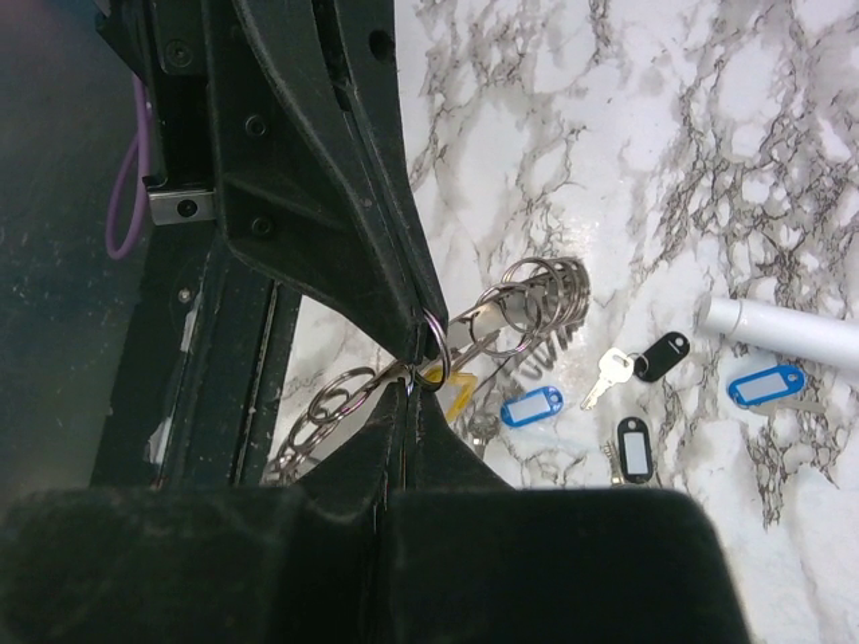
How would the fingertips need to move, in centimeters along the camera axes x right, y down, z forward, to reach the white cylinder? Give x, y, z. -> 27.8, -0.8, 21.0
